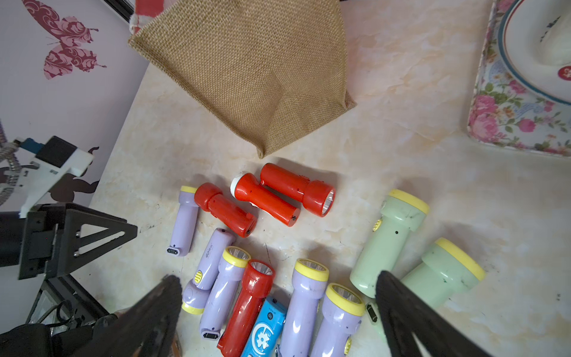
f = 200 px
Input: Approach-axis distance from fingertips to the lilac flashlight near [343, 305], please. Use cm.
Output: About 8.0 centimeters, forward only.
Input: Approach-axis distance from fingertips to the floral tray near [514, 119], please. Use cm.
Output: About 18.7 centimeters, forward only.
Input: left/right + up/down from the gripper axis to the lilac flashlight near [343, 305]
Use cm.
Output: The gripper should go 7.5 centimeters to the right and 14.4 centimeters down.
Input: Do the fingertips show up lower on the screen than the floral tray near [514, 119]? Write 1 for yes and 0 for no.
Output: 1.
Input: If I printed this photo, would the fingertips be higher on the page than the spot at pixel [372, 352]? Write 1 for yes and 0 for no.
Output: 1.
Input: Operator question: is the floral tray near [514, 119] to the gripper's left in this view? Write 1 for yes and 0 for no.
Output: 0
